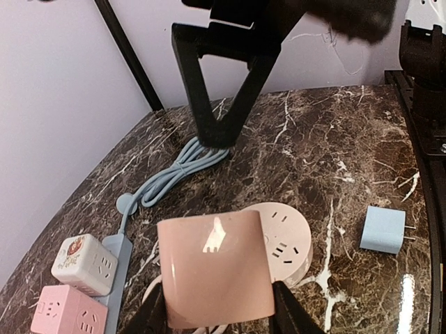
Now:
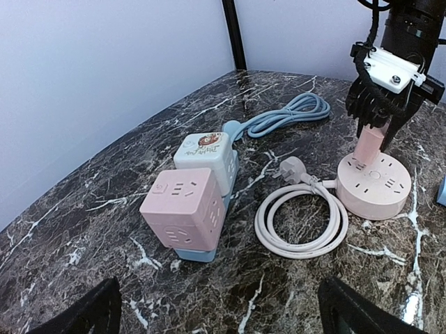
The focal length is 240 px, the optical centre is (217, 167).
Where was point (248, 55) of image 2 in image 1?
[159, 92]
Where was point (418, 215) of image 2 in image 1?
[331, 274]
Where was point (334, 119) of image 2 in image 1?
[235, 156]
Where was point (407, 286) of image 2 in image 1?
out of view
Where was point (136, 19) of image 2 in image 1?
[31, 101]
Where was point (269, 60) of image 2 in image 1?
[180, 93]
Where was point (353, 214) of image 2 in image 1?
hidden
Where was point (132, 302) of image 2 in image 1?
out of view
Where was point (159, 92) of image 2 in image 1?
[75, 165]
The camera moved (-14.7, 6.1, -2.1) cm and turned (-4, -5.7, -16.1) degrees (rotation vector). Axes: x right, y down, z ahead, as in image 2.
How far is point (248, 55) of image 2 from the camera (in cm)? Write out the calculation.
In image 1: (159, 92)
Lens distortion: too large to triangulate
Depth ~ 80.2 cm
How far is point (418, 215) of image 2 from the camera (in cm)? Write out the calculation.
In image 1: (331, 274)
Lens distortion: too large to triangulate
Depth ~ 21.7 cm
